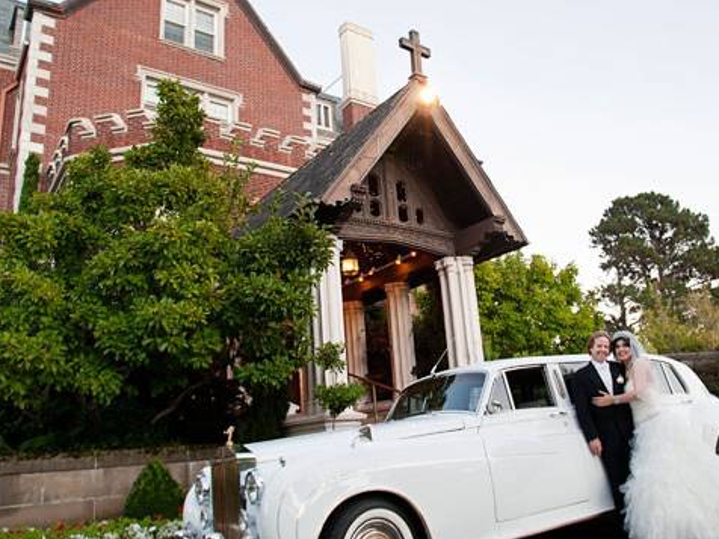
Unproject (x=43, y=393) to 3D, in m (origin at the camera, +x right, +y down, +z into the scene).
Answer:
(-3.66, 1.44, 7.42)

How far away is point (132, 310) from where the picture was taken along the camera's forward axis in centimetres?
728

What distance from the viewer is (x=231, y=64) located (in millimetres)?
20028

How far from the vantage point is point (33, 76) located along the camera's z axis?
16.3 m

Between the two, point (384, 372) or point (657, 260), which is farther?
point (657, 260)

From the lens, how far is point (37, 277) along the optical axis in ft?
23.5

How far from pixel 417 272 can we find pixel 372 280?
1299 millimetres

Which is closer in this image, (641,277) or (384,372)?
(384,372)

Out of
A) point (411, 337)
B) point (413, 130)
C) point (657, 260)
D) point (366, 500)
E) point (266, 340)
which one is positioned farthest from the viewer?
point (657, 260)

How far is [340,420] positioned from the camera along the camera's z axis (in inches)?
357

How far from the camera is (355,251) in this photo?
13.3 meters

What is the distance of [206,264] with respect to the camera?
7.46 m

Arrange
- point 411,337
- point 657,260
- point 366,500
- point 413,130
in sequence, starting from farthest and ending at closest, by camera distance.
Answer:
point 657,260, point 411,337, point 413,130, point 366,500

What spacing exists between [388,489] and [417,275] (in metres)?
9.35

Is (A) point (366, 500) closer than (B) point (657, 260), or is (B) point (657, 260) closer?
(A) point (366, 500)

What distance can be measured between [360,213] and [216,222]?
274cm

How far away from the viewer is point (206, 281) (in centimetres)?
733

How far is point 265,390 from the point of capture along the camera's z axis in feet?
28.8

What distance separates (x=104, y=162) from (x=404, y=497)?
261 inches

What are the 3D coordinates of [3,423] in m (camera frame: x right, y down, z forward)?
(-4.75, 2.06, 8.62)

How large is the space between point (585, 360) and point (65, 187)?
23.1ft

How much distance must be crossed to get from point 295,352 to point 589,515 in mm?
4280

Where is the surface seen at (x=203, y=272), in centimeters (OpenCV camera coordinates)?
(-183, 3, 735)
